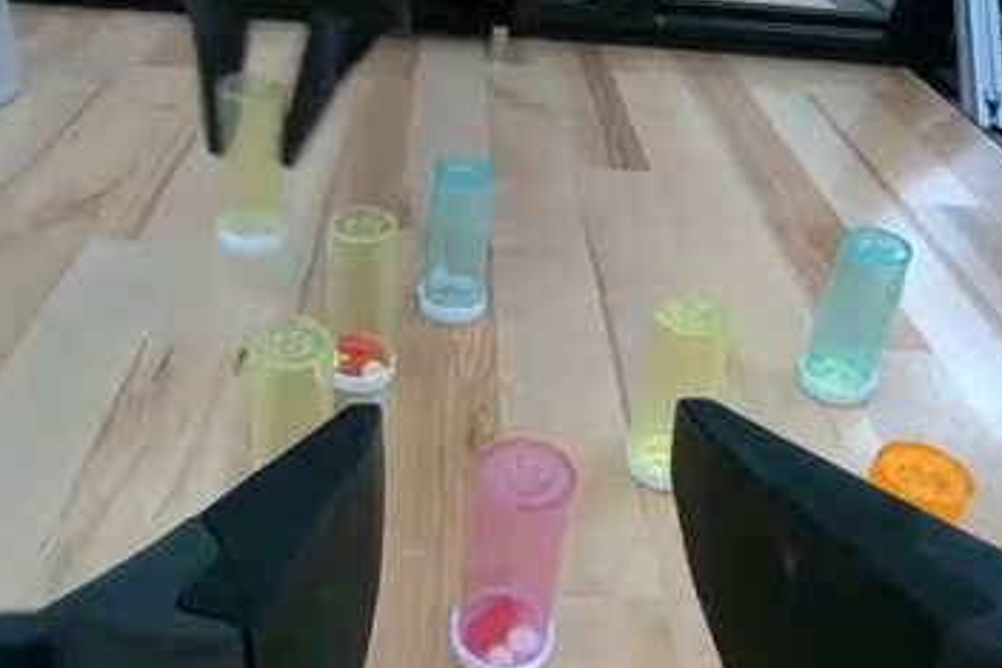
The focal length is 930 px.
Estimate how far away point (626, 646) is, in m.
0.242
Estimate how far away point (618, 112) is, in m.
0.565
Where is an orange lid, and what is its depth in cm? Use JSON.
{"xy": [914, 472], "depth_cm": 21.8}
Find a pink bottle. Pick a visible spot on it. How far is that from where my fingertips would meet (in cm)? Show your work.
Where the fingertips would meet: pixel (540, 444), depth: about 11.0 cm
Pink bottle: pixel (501, 626), depth: about 23.1 cm
Forward = object depth - fingertip depth = 23.1 - 11.0 = 12.1 cm
Right of the fingertips: about 0.1 cm
Down from the fingertips: about 6.7 cm
Straight-line distance = sqrt(forward^2 + right^2 + down^2) = sqrt(12.1^2 + 0.1^2 + 6.7^2) = 13.8 cm
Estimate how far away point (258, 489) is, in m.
0.081
